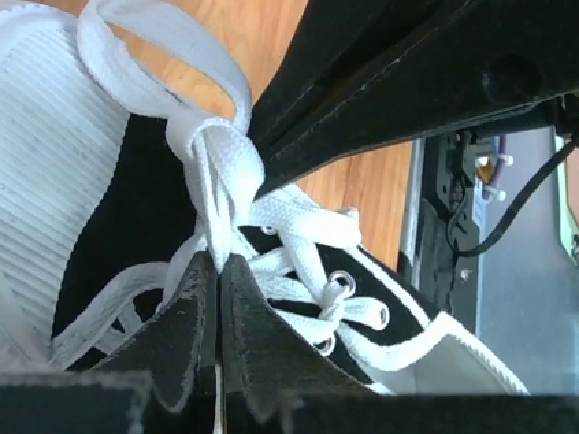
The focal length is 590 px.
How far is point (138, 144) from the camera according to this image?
13.9 cm

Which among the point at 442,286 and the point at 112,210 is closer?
the point at 112,210

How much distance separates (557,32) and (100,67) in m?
0.090

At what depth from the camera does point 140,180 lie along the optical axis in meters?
0.140

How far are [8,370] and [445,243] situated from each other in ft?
1.130

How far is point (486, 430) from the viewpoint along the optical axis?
34 millimetres

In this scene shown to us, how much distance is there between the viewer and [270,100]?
4.85 inches

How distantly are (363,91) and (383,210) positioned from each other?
0.252 metres

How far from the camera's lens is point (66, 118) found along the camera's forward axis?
124 mm

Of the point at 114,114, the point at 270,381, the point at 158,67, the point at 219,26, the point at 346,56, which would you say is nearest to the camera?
the point at 270,381

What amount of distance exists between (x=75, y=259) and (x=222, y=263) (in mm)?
32

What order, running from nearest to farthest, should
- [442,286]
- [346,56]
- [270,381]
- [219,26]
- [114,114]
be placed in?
1. [270,381]
2. [346,56]
3. [114,114]
4. [219,26]
5. [442,286]

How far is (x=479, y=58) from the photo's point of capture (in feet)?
0.295

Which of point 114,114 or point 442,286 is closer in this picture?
point 114,114

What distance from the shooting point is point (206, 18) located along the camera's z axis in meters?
0.235

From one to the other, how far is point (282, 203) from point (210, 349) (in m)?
0.070

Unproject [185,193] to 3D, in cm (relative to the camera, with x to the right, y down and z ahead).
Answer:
(-2.7, -0.6, 14.9)

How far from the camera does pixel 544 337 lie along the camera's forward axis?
24.74 inches

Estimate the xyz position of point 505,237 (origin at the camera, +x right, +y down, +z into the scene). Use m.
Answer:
(0.190, 0.018, 0.549)

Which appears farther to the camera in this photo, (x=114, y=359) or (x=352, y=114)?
(x=352, y=114)

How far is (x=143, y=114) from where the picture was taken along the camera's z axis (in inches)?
5.20

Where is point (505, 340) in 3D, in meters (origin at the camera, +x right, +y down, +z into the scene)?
(0.179, 0.103, 0.521)

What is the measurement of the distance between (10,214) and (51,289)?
0.72 inches
